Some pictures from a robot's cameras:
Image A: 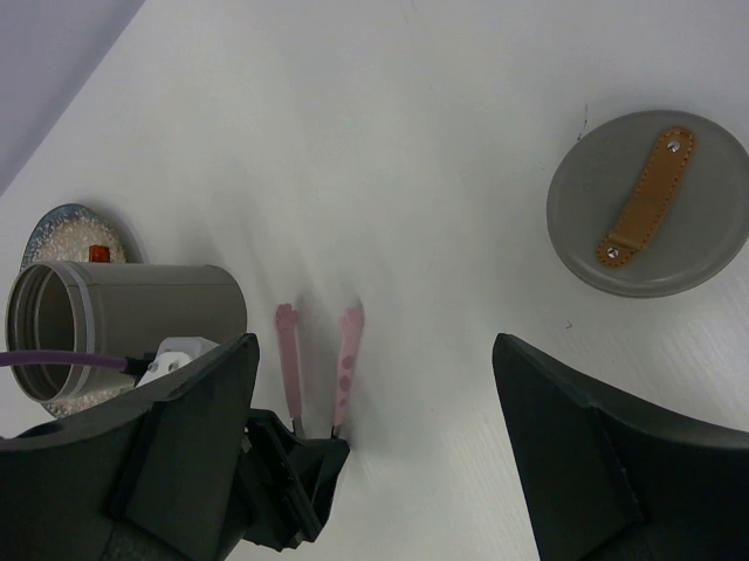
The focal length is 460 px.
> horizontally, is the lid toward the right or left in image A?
Right
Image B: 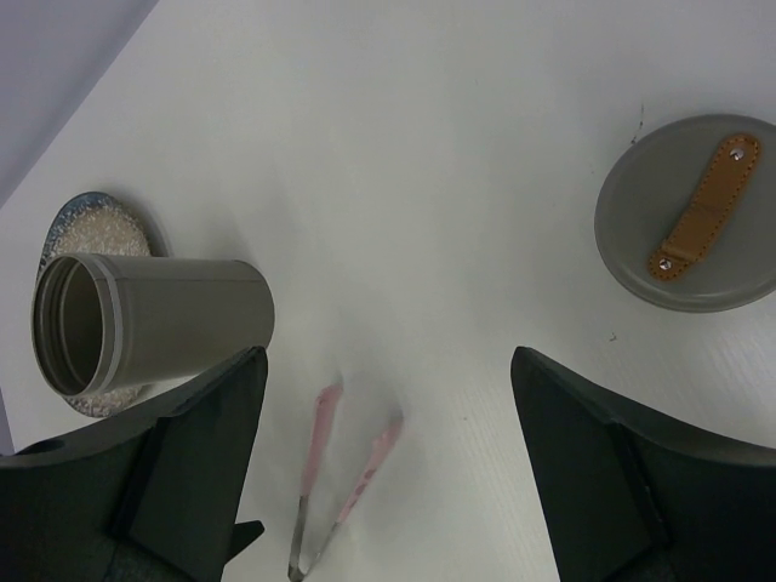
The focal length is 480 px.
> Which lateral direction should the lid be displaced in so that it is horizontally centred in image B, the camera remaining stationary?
Left
